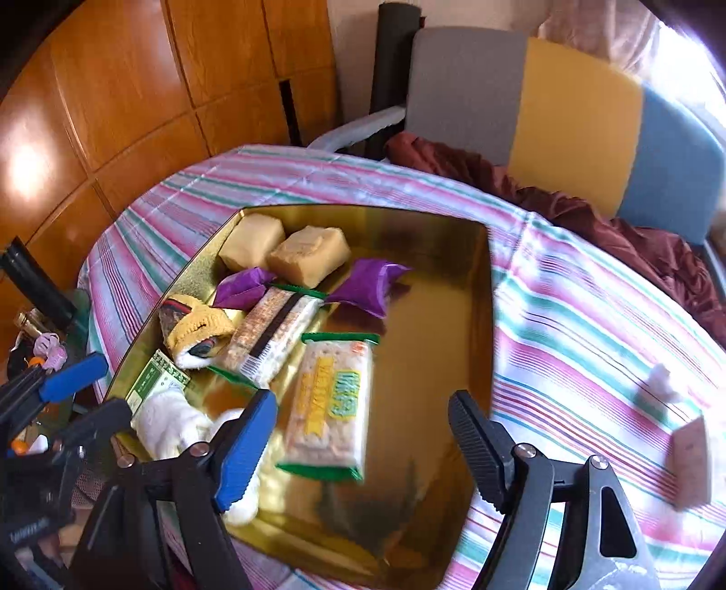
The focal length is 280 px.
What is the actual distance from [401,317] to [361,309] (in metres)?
0.036

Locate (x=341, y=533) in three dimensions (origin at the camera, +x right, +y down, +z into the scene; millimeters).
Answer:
(-12, 140, 142)

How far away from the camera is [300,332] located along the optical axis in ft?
0.718

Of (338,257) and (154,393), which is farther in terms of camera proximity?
(338,257)

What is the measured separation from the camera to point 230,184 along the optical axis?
0.462m

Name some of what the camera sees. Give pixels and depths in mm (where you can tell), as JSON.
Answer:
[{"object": "pinkish block", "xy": [690, 463]}, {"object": "banknote", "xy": [154, 377], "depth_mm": 179}, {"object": "gold box", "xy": [472, 291], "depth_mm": 242}, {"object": "white scrap", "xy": [663, 381]}, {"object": "yellow rolled sock", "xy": [200, 329], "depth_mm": 203}, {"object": "white rolled sock", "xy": [173, 422], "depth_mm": 143}]

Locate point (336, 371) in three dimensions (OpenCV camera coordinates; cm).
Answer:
(-1.7, 3.6, 18.7)

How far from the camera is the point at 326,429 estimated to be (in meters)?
0.161

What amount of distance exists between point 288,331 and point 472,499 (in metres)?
0.170

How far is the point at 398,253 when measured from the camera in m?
0.284

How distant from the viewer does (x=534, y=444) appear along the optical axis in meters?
0.159

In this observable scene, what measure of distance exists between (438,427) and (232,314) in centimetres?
19.1

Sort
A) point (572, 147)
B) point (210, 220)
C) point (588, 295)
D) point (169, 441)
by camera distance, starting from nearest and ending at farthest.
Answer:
point (169, 441), point (588, 295), point (210, 220), point (572, 147)

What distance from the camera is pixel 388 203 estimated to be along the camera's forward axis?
1.128 ft

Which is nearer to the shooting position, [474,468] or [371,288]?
[474,468]

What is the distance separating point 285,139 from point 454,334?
3.772 ft

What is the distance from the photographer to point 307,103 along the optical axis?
0.926 m

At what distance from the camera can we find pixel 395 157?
0.442 m
